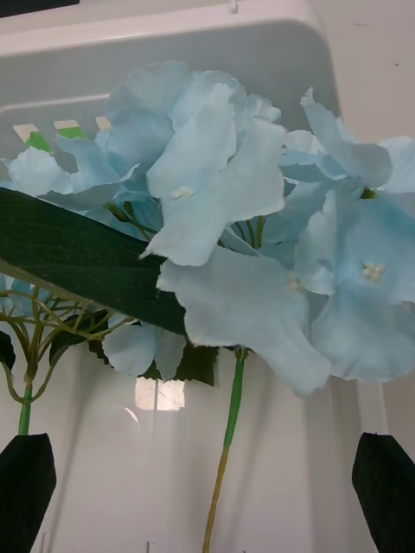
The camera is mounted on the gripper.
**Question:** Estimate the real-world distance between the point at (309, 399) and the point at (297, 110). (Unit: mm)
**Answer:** Approximately 160 mm

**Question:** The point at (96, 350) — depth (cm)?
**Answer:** Approximately 21.4 cm

